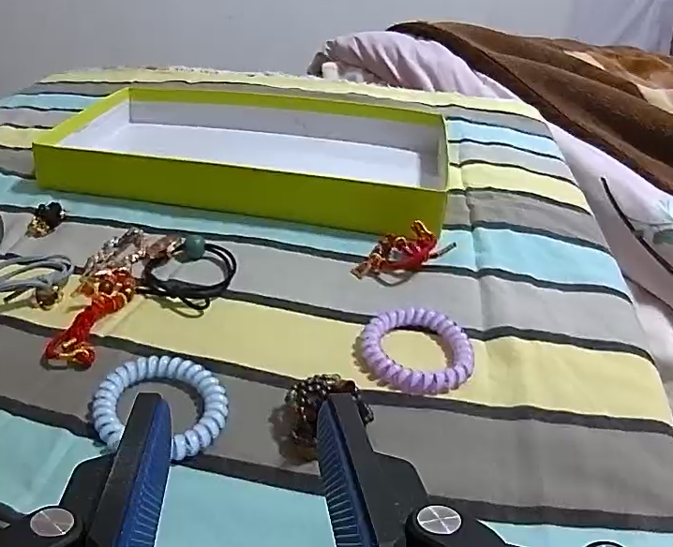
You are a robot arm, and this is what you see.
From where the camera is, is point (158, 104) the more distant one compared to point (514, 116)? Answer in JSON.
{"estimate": false}
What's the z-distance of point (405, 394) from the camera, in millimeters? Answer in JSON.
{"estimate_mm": 238}
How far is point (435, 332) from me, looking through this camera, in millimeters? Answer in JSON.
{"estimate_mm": 277}
